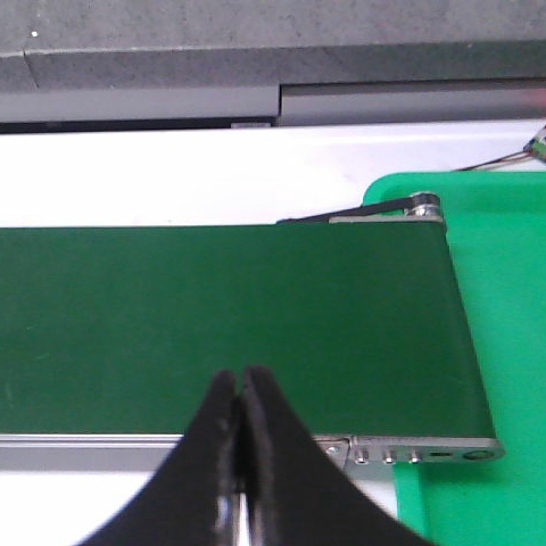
### Is the green tray at (x=527, y=230) leftward or rightward of the gripper?
Right.

### Along the gripper's pointing direction, would the green tray at (x=527, y=230) lie beyond a 60 centimetres advance? (Y/N)
N.

